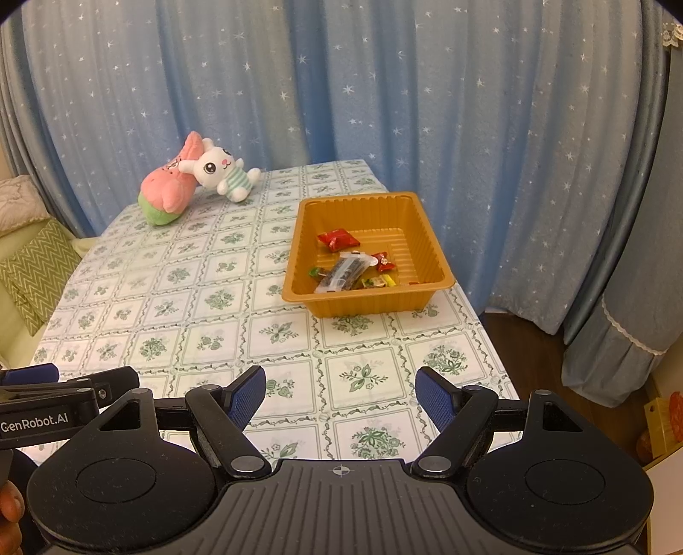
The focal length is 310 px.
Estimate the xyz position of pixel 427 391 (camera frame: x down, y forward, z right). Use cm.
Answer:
(3.6, 11.4, 3.3)

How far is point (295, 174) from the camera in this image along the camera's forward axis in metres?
0.841

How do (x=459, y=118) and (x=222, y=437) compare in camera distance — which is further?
(x=459, y=118)

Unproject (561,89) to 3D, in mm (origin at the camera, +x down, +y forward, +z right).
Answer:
(-651, 665, 698)

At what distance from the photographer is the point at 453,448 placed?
6.2 cm

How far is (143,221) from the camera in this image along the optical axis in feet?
2.432

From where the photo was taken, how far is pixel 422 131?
0.855m

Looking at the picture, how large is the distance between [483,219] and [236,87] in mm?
891

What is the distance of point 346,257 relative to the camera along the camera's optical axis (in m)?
0.465

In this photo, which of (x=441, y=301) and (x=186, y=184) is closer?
(x=441, y=301)

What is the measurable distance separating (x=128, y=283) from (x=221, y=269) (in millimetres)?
216

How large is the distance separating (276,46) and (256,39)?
0.246ft

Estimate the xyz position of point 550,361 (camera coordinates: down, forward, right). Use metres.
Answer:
(0.290, 1.170, 0.921)

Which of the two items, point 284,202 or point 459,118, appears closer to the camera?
point 284,202

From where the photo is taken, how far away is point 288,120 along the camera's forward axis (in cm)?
79.5

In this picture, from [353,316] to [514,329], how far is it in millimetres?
1185

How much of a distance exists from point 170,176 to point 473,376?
0.743 metres

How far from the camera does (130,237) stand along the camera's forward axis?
680mm

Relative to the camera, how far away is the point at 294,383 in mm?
365

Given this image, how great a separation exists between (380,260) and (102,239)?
0.758 metres

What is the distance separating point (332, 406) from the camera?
34.0 cm

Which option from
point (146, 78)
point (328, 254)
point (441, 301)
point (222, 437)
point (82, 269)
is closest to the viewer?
point (222, 437)

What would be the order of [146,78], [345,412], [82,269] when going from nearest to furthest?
[345,412] < [82,269] < [146,78]
